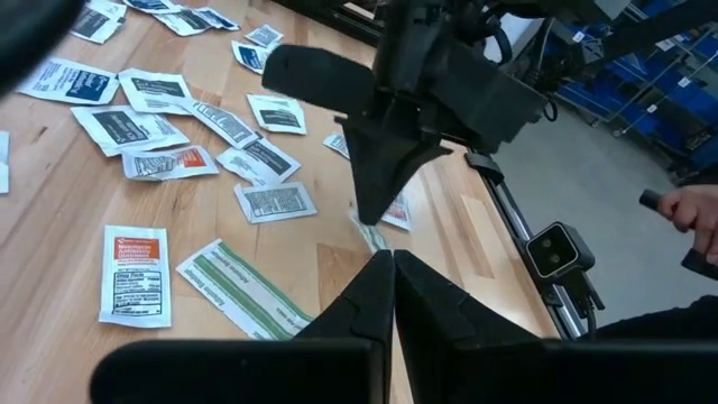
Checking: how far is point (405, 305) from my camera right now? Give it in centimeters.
approx. 8.7 cm
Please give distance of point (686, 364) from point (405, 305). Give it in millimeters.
approx. 56 mm
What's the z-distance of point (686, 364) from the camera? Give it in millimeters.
approx. 35 mm
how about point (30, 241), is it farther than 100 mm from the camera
yes
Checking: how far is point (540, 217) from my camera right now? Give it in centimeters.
approx. 234.5 cm
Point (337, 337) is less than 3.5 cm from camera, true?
no
